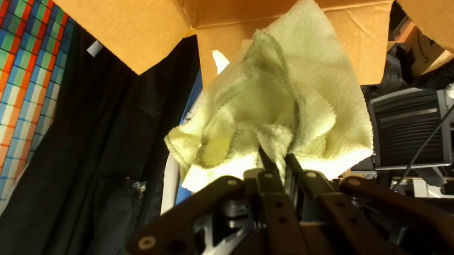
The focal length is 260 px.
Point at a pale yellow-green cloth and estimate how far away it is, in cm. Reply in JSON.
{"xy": [282, 105], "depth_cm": 15.9}
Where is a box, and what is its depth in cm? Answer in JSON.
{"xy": [429, 56], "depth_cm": 99.7}
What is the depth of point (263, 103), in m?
0.165
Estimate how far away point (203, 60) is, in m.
0.405
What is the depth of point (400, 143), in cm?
184.0
